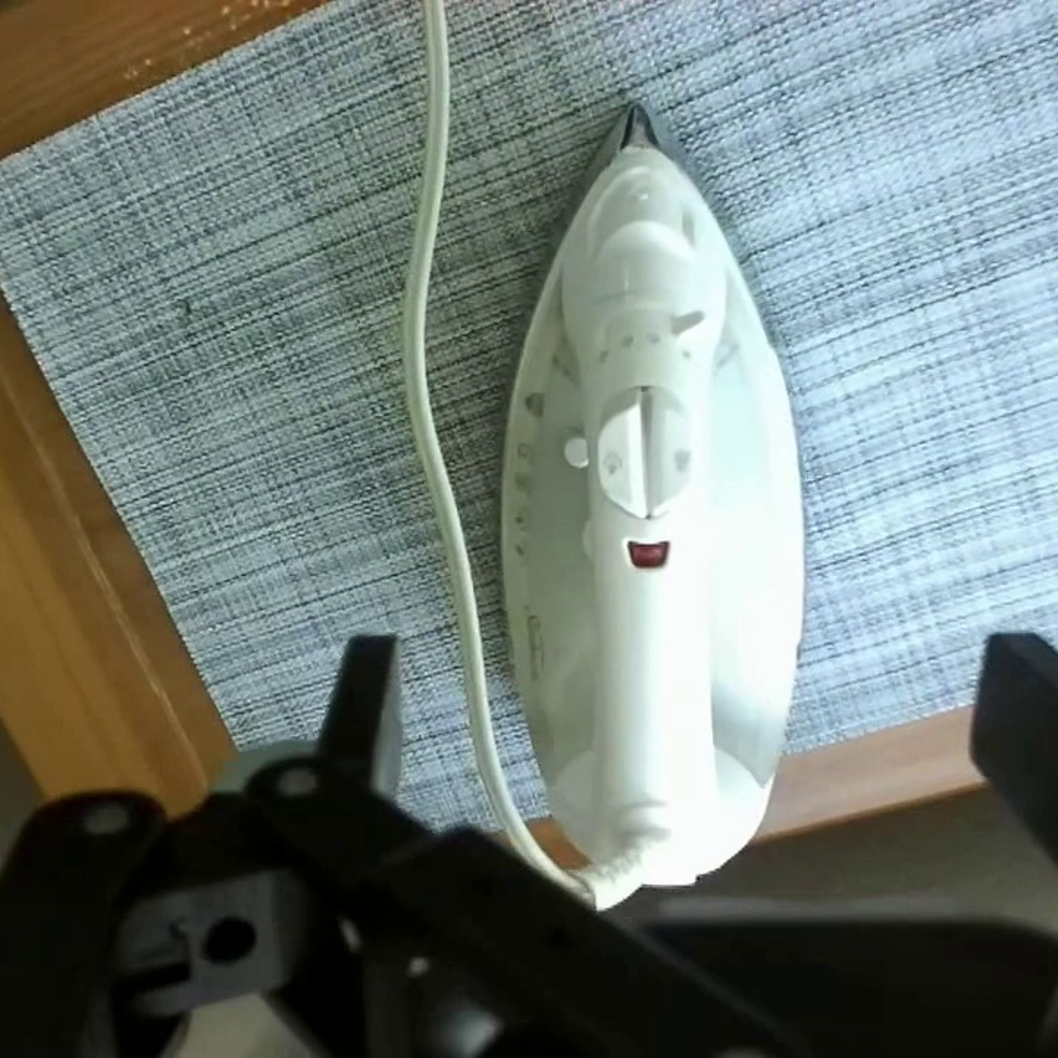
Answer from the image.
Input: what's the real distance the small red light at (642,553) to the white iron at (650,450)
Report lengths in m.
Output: The distance is about 0.031 meters.
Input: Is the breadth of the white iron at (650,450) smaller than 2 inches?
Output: no
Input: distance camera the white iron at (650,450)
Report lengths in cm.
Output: Close to 29.2 centimeters.
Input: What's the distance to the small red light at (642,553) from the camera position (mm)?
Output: The small red light at (642,553) sits about 304 millimeters away.
